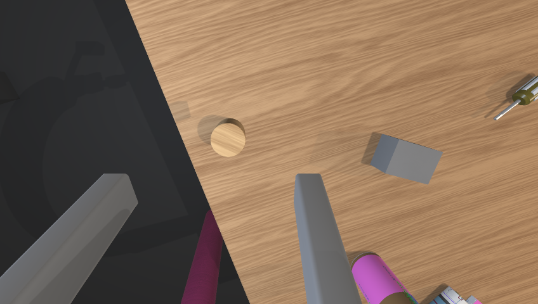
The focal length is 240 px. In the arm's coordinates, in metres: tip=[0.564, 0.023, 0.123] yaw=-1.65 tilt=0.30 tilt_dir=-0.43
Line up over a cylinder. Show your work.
Cylinder: pixel (228, 137)
Spot straight below the gripper: (229, 132)
Offset right in the picture: about -0.002 m
Offset up in the picture: about -0.006 m
Picture right, in the arm's axes = (cos(yaw), sin(yaw)) = (cos(-1.65), sin(-1.65)) = (-0.079, -0.997)
Picture up, in the arm's axes = (-sin(yaw), cos(yaw)) = (0.997, -0.079)
Move = offset right * picture right + offset up * picture up = -0.002 * (-0.079, -0.997) + (-0.006) * (0.997, -0.079) = (-0.006, 0.002) m
Goal = tip + move = (0.564, 0.023) + (-0.006, 0.002) = (0.558, 0.025) m
Length of the move = sqrt((-0.006)^2 + 0.002^2) = 0.006 m
Lined up to begin with (within 0.02 m)? 0.006 < 0.02, so yes
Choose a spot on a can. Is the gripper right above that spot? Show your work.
Can: pixel (379, 281)
Spot straight below the gripper: (229, 132)
Offset right in the picture: about 0.190 m
Offset up in the picture: about -0.202 m
Picture right, in the arm's axes = (cos(yaw), sin(yaw)) = (cos(-1.65), sin(-1.65)) = (-0.079, -0.997)
Picture up, in the arm's axes = (-sin(yaw), cos(yaw)) = (0.997, -0.079)
Move = offset right * picture right + offset up * picture up = 0.190 * (-0.079, -0.997) + (-0.202) * (0.997, -0.079) = (-0.216, -0.173) m
Goal = tip + move = (0.564, 0.023) + (-0.216, -0.173) = (0.348, -0.150) m
Length of the move = sqrt((-0.216)^2 + (-0.173)^2) = 0.277 m
Lined up (within 0.02 m)? 0.277 >= 0.02, so no
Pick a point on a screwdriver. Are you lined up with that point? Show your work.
Screwdriver: pixel (523, 95)
Spot straight below the gripper: (229, 132)
Offset right in the picture: about 0.383 m
Offset up in the picture: about 0.038 m
Picture right, in the arm's axes = (cos(yaw), sin(yaw)) = (cos(-1.65), sin(-1.65)) = (-0.079, -0.997)
Picture up, in the arm's axes = (-sin(yaw), cos(yaw)) = (0.997, -0.079)
Move = offset right * picture right + offset up * picture up = 0.383 * (-0.079, -0.997) + 0.038 * (0.997, -0.079) = (0.008, -0.385) m
Goal = tip + move = (0.564, 0.023) + (0.008, -0.385) = (0.572, -0.362) m
Length of the move = sqrt(0.008^2 + (-0.385)^2) = 0.385 m
Lined up (within 0.02 m)? 0.385 >= 0.02, so no
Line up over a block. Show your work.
Block: pixel (405, 159)
Spot straight below the gripper: (229, 132)
Offset right in the picture: about 0.216 m
Offset up in the picture: about -0.039 m
Picture right, in the arm's axes = (cos(yaw), sin(yaw)) = (cos(-1.65), sin(-1.65)) = (-0.079, -0.997)
Picture up, in the arm's axes = (-sin(yaw), cos(yaw)) = (0.997, -0.079)
Move = offset right * picture right + offset up * picture up = 0.216 * (-0.079, -0.997) + (-0.039) * (0.997, -0.079) = (-0.056, -0.212) m
Goal = tip + move = (0.564, 0.023) + (-0.056, -0.212) = (0.508, -0.189) m
Length of the move = sqrt((-0.056)^2 + (-0.212)^2) = 0.219 m
Lined up to begin with (within 0.02 m)? 0.219 >= 0.02, so no
